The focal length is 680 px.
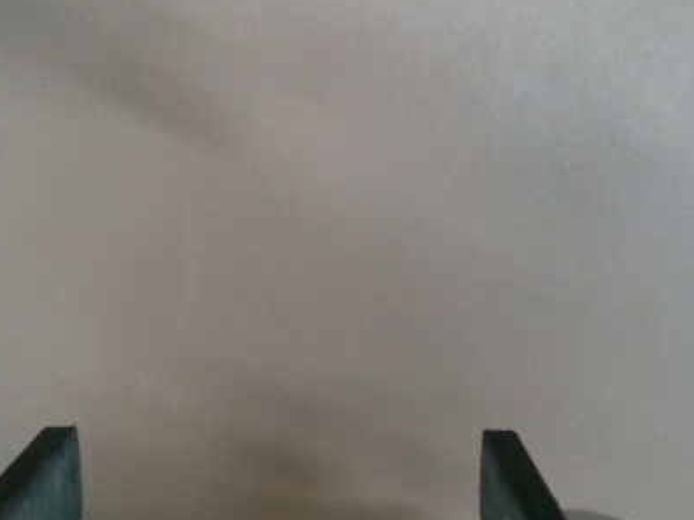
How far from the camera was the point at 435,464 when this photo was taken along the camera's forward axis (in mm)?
402

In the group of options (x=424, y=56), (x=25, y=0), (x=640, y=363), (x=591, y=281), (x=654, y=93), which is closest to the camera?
(x=25, y=0)

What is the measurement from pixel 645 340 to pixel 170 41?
0.290 meters

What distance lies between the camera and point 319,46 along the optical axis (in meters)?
0.272

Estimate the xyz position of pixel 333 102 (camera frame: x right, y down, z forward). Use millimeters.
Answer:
(-6, -67, 284)

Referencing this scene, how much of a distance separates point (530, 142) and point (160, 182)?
16.6cm

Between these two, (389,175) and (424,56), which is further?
(389,175)

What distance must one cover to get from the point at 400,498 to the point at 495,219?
0.185 meters

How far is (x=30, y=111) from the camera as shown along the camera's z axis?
0.878ft

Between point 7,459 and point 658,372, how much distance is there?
0.356 m

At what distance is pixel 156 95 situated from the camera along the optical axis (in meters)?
0.272

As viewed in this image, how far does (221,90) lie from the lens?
27.5 centimetres

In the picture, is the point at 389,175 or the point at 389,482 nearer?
the point at 389,175

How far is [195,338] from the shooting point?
335 millimetres

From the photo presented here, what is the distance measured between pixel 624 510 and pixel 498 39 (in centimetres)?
31.8

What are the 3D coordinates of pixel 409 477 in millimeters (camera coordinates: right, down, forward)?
(36, 125, 404)

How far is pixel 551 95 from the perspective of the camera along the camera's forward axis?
0.297m

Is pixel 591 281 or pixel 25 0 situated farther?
pixel 591 281

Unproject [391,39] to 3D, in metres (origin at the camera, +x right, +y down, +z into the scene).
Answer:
(0.018, -0.091, 0.274)

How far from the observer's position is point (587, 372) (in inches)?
15.04

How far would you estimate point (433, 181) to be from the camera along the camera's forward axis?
0.310 metres

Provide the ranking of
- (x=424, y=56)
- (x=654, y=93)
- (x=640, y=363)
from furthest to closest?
(x=640, y=363), (x=654, y=93), (x=424, y=56)

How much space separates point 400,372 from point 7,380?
0.647ft
